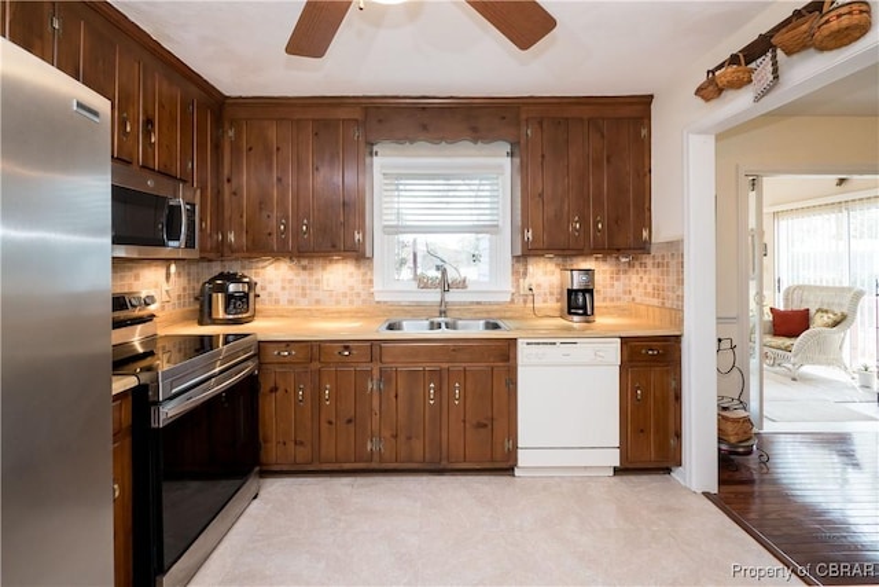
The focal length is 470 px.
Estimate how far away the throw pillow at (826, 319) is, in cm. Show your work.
Edge pixels: (811, 317), (846, 318)
Physical span: about 38.3 cm
Span in pixels = sqrt((846 - 811)^2 + (318 - 317)^2) = 35 px
Depth = focal length * physical span / span in pixels = 470 * 38.3 / 35 = 514.3 cm
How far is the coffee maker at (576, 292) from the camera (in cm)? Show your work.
Edge pixels: (578, 268), (578, 322)
Physical span: about 37.0 cm
Span in pixels = 322 - 268 = 54 px
Depth = focal length * physical span / span in pixels = 470 * 37.0 / 54 = 322.0 cm
